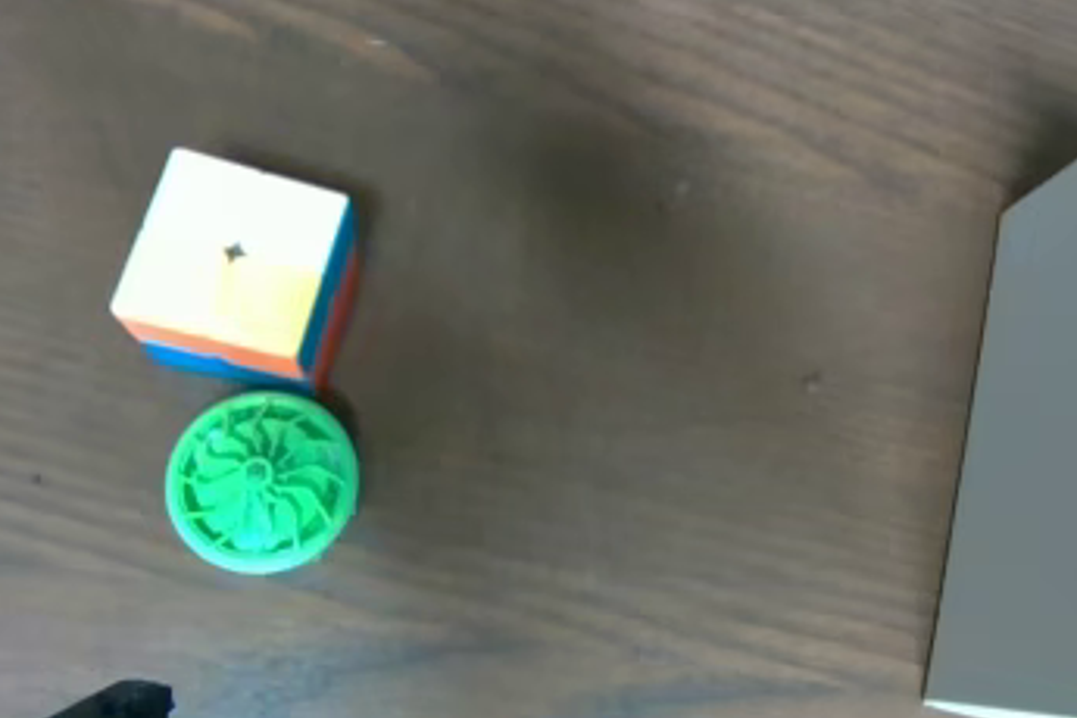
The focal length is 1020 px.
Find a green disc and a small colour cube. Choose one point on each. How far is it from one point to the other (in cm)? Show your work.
Green disc: at (260, 460), depth ~ 28.4 cm
Small colour cube: at (235, 295), depth ~ 27.0 cm
Offset across the image ~ 4.5 cm
Depth offset = 28.4 - 27.0 = 1.4 cm
Total distance = sqrt(offset across the image**2 + depth offset**2) = sqrt(4.5**2 + 1.4**2) = 4.7 cm
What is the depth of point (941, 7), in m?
0.409
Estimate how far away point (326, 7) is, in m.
0.350
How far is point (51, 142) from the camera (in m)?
0.319
